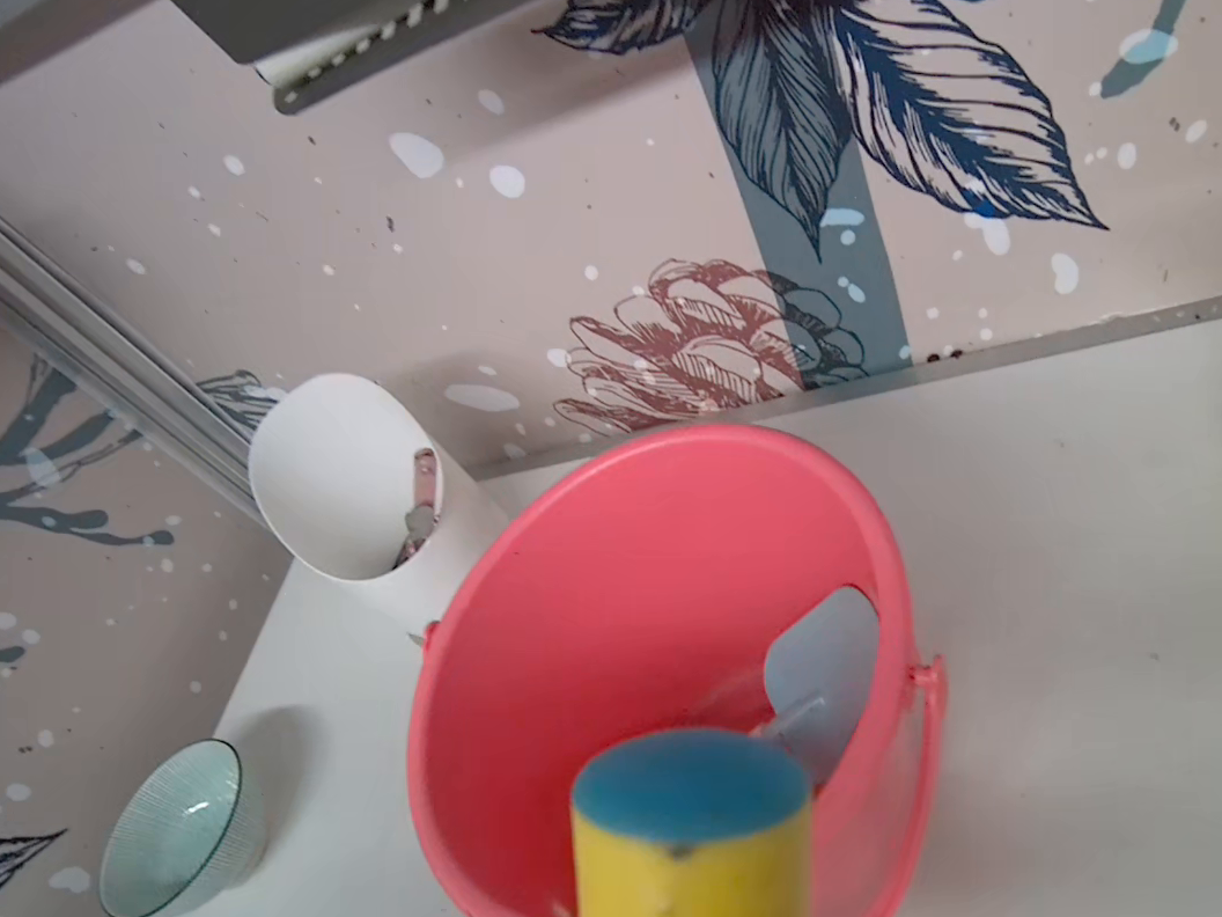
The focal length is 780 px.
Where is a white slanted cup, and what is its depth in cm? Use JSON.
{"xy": [336, 444], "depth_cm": 54.4}
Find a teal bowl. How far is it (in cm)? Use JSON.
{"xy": [190, 824], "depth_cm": 56.4}
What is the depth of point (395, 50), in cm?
32.4
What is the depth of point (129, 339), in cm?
66.5
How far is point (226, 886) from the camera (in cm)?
52.1
